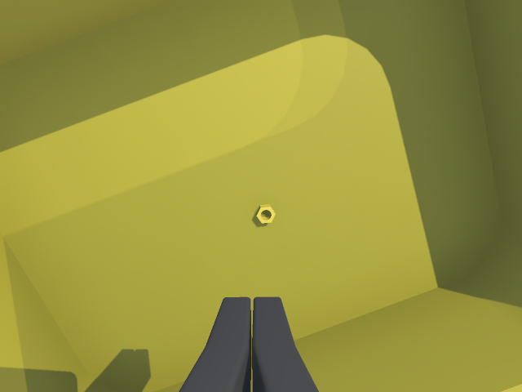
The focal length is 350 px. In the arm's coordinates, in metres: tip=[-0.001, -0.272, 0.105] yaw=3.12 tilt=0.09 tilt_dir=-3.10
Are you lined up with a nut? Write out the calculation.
Nut: at (265, 219)
Going straight down, the gripper lands at: (239, 203)
Offset right in the picture ≈ 0.015 m
Offset up in the picture ≈ -0.009 m
Picture right, in the arm's axes = (cos(yaw), sin(yaw)) = (cos(3.12), sin(3.12)) = (-1.000, 0.022)
Picture up, in the arm's axes = (-sin(yaw), cos(yaw)) = (-0.022, -1.000)
Move = offset right × picture right + offset up × picture up = 0.015 × (-1.000, 0.022) + (-0.009) × (-0.022, -1.000) = (-0.015, 0.009) m
New position = tip + move = (-0.001, -0.272) + (-0.015, 0.009) = (-0.016, -0.263) m
Distance to move = √((-0.015)² + 0.009²) = 0.017 m
Lined up (within 0.02 m)? 0.017 < 0.02, so yes
